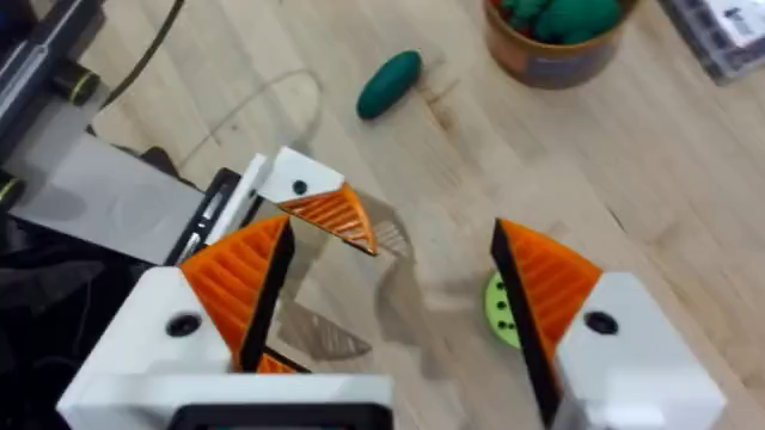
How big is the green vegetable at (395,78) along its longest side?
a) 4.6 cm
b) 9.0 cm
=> b
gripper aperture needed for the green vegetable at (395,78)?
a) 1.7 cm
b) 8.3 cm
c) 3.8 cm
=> c
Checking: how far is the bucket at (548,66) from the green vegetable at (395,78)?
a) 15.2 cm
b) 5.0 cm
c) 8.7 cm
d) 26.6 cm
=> a
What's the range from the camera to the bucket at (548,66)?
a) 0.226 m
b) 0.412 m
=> b
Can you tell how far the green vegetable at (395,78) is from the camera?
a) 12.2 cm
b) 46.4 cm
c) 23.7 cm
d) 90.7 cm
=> b
